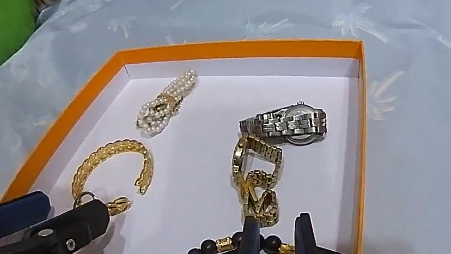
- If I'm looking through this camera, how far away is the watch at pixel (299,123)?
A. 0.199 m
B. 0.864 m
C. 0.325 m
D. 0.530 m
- A. 0.199 m
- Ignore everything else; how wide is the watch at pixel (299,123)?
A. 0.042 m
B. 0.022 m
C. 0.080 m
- B. 0.022 m
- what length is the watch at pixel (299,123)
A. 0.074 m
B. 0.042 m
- B. 0.042 m
